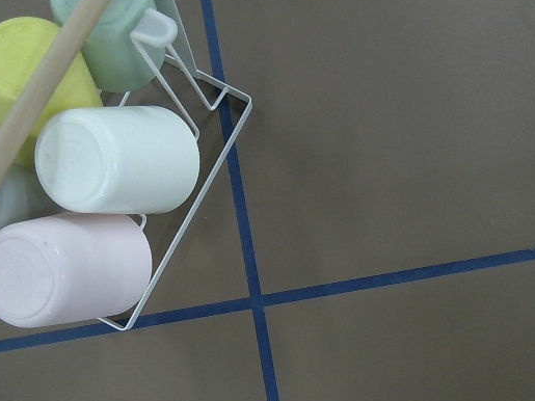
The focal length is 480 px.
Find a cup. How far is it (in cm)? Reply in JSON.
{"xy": [107, 159], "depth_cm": 26.3}
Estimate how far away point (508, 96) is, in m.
0.42
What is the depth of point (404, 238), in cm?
41.0
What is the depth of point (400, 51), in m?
0.43
